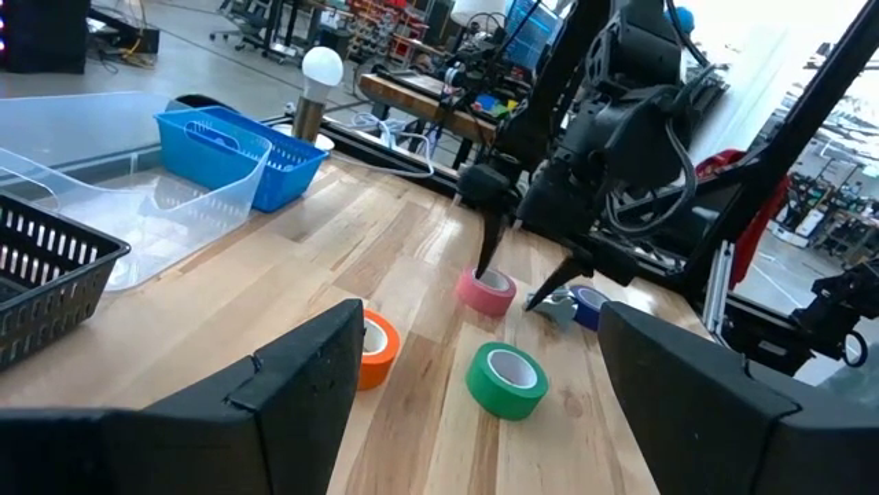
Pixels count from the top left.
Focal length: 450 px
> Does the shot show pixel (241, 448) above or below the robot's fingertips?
below
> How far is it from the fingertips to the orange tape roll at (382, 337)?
approx. 9.3 inches
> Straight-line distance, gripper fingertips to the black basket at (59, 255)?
approx. 11.4 inches
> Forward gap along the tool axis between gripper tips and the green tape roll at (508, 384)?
approx. 7.4 inches
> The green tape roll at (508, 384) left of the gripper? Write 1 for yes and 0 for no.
0
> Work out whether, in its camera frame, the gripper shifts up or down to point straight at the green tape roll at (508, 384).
down
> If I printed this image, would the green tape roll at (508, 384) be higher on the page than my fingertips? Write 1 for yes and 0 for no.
0
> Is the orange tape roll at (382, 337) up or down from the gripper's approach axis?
down
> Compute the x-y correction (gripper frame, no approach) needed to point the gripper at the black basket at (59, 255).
9.6 inches to the left, 1.5 inches down
